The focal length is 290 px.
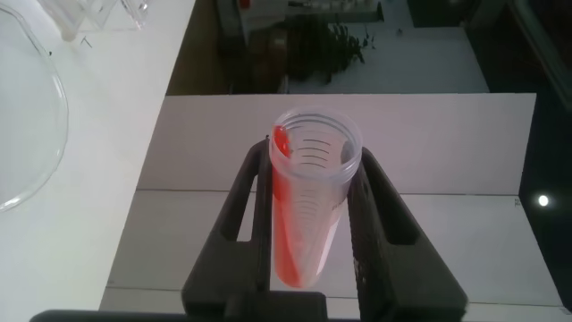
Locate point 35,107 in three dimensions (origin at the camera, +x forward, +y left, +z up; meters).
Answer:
(0.226, 0.196, 0.044)

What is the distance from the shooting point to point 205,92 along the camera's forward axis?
2.82 m

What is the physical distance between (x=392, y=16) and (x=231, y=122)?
13.339 feet

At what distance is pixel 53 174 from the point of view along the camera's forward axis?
242 mm

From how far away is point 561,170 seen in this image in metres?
2.92

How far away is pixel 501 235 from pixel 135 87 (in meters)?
1.36

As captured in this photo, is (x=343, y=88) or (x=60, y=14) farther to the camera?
(x=343, y=88)

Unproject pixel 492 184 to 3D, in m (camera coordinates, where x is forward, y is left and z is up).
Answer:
(1.220, -0.883, -0.087)

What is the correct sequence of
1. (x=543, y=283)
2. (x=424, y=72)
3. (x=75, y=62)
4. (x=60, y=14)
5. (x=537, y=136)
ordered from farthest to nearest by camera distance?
(x=424, y=72) > (x=537, y=136) > (x=543, y=283) > (x=75, y=62) > (x=60, y=14)

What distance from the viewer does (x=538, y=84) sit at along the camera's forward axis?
318.6cm

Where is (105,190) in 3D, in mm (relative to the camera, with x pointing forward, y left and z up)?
(303, 188, -27)

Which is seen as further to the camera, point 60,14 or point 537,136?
point 537,136

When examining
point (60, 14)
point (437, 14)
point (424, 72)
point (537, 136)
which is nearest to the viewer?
point (60, 14)

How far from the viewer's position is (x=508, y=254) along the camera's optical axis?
3.605ft

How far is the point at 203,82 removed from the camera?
2.80m

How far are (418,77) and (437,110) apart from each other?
2.90m

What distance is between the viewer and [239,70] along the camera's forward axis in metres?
3.46

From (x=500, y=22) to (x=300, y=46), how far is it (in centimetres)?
260.4

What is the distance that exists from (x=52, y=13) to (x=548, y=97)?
4192 mm

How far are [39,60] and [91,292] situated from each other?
21.5 centimetres

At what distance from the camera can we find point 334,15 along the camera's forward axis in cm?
374.1

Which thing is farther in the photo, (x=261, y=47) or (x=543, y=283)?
(x=261, y=47)

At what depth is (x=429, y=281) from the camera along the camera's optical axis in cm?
6.8
